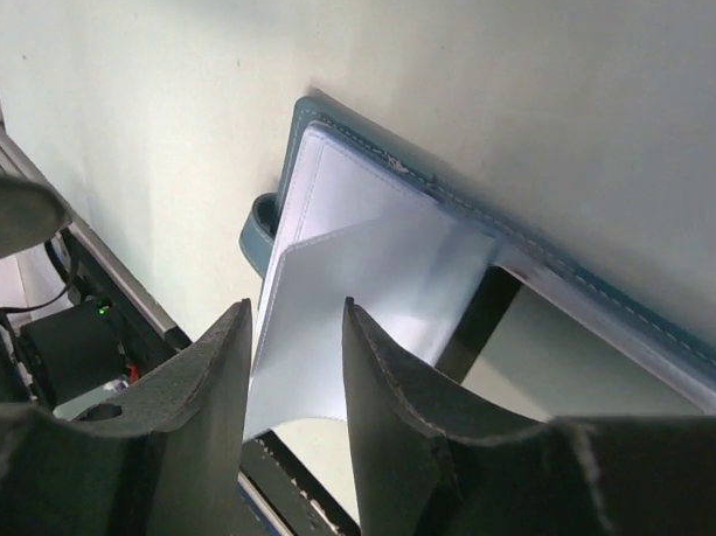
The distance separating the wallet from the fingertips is 3 centimeters.
